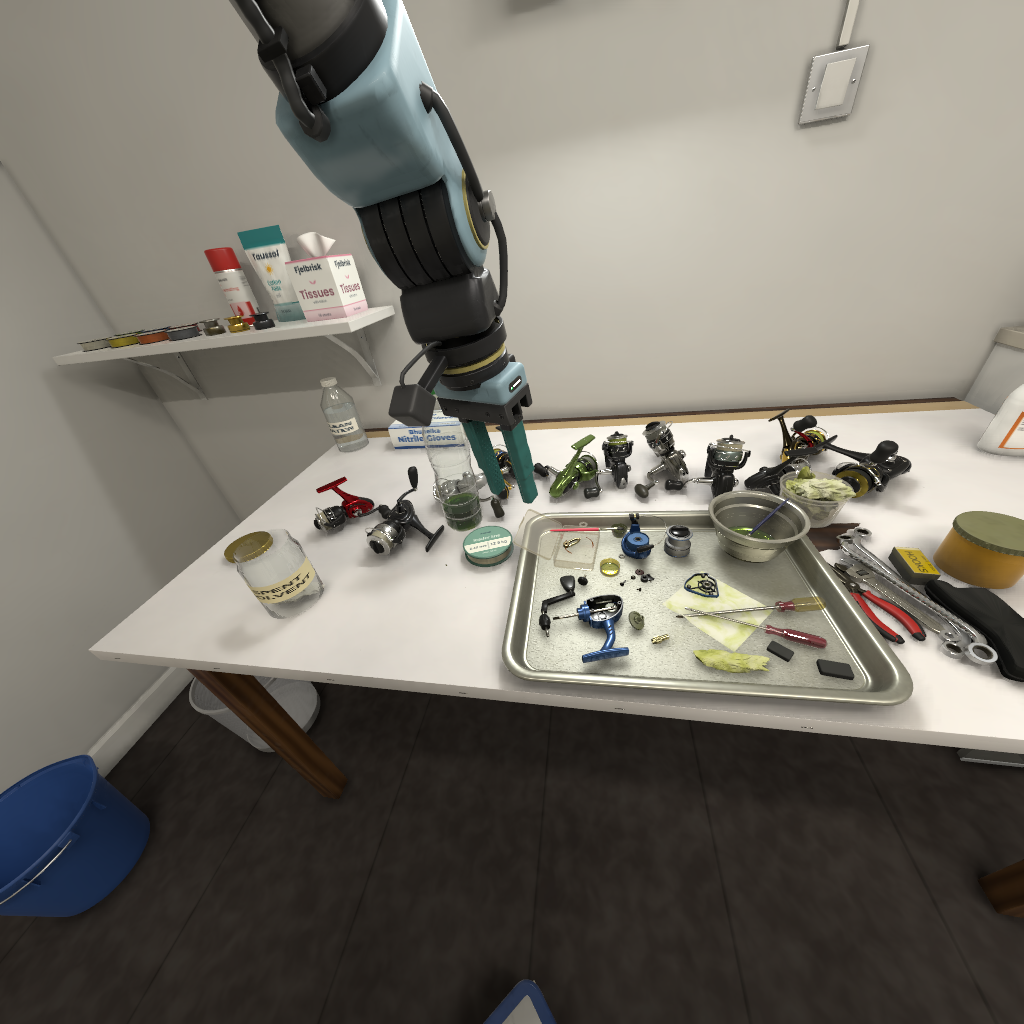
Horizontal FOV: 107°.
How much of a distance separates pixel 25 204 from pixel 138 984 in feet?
6.312

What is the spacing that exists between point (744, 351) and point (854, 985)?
1.303 metres

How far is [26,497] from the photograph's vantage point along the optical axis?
40.31 inches

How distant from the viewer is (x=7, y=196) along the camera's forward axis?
3.256 ft

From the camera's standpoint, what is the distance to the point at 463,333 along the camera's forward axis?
0.277 metres

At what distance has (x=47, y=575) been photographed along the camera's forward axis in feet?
3.487

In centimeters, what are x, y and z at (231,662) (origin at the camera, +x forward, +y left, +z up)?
(54.1, 40.0, -21.5)

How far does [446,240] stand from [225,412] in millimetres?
1468

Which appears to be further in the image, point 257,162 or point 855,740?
point 855,740

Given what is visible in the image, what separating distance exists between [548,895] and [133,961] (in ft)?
3.053

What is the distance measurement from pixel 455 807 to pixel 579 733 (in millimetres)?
386

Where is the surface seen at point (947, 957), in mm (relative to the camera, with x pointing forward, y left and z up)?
(710, -816, -835)

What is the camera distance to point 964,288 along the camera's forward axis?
81.7cm

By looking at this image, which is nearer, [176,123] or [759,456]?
[759,456]

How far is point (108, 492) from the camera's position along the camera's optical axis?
3.929 ft

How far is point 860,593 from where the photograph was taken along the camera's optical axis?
1.641 feet

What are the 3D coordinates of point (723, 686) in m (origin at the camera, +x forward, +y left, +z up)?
(0.400, -0.223, -0.184)

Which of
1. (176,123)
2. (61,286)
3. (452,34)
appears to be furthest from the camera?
(61,286)

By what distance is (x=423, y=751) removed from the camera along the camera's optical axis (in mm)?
1121

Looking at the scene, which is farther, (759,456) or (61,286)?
(61,286)

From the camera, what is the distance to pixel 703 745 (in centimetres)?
104.4

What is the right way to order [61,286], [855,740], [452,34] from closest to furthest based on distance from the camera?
[452,34] < [855,740] < [61,286]

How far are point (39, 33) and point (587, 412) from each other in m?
1.482
